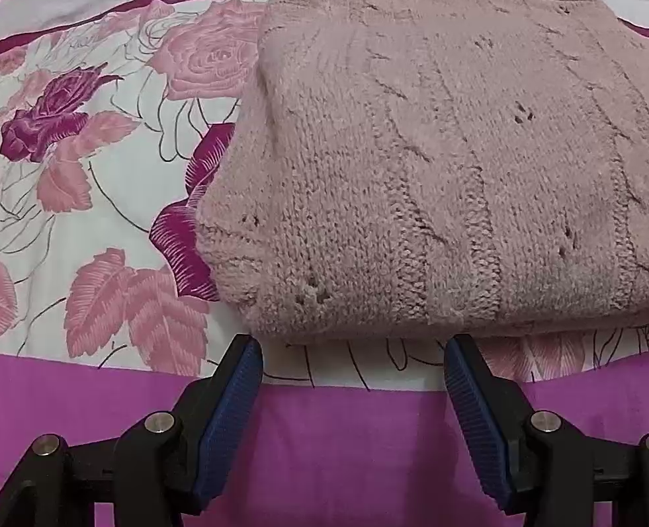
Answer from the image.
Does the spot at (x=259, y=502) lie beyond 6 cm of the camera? yes
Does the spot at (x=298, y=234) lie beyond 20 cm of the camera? no
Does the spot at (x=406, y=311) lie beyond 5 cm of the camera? yes
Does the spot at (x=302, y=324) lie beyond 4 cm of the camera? yes
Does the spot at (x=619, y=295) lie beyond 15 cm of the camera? no
